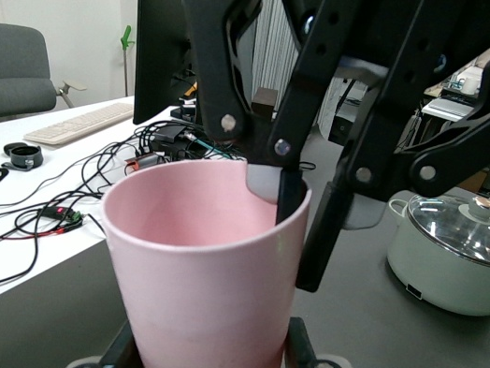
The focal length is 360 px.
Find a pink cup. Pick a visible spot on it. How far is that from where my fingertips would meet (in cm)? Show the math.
Where the fingertips would meet: pixel (215, 350), depth ≈ 16.4 cm
Pink cup: pixel (205, 265), depth ≈ 9.4 cm
Forward = object depth - fingertip depth = 9.4 - 16.4 = -7.0 cm
Right of the fingertips ≈ 0.2 cm
Down from the fingertips ≈ -4.9 cm
Distance = sqrt(forward^2 + right^2 + down^2) = sqrt((-7.0)^2 + 0.2^2 + (-4.9)^2) = 8.5 cm
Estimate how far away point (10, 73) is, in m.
1.801
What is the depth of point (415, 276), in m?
0.683
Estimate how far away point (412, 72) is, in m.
0.106
